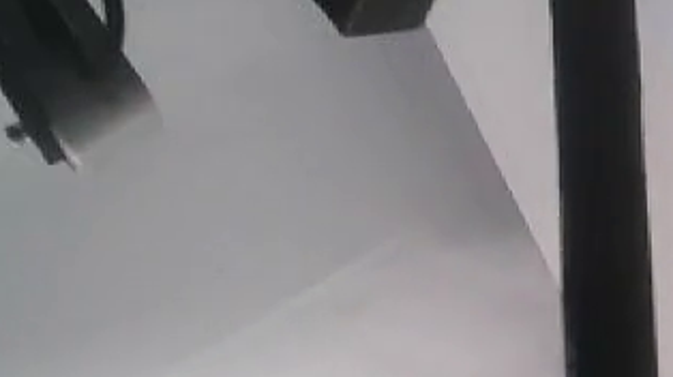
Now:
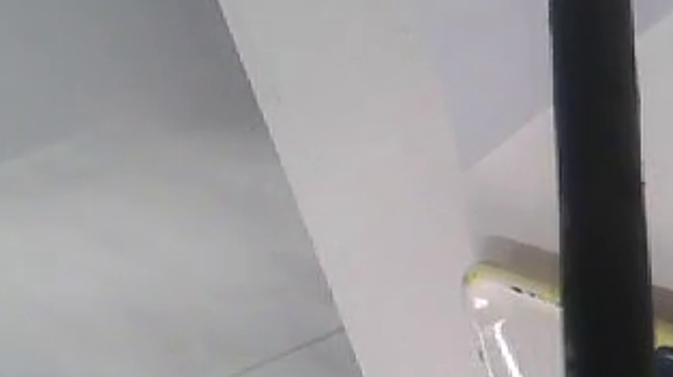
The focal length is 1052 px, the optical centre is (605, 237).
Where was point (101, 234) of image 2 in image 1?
[391, 363]
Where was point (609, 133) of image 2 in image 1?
moved
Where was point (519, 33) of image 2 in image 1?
out of view
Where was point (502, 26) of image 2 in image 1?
out of view
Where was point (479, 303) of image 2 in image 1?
out of view
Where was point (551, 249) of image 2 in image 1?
out of view
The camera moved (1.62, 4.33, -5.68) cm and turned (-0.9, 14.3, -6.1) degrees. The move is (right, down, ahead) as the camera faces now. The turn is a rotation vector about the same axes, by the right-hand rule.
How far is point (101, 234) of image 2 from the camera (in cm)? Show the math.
Same point in image 1: (391, 363)
Lens distortion: small
With the camera's turn undone = (391, 363) rotated by (0.9, -14.3, 6.1) degrees = (85, 316)
Shift in y = 316 − 234 = 82 px
Pixels from centre = 316 − 237 = 79 px
Depth = (focal length × move down − pixels from centre × move ahead) ÷ shift = (1052 × 4.33 − 79 × (-5.68)) ÷ 82 = (4555.16 − (-448.72)) ÷ 82 = 5003.88 ÷ 82 = 61.0 cm
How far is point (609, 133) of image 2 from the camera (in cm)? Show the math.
Same point in image 1: it moved, so can't triangulate
Depth by eye ≈ 10.4 cm
